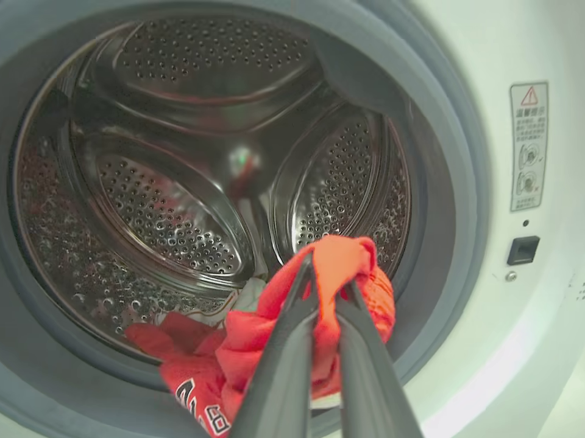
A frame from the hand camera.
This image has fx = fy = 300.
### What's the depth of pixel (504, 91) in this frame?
5.4 in.

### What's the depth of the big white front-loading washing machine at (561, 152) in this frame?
5.9 in.

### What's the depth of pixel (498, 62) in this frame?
5.2 in.

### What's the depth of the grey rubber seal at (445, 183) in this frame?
5.9 in.

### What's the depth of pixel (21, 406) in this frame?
7.0 in.

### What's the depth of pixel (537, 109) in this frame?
5.6 in.

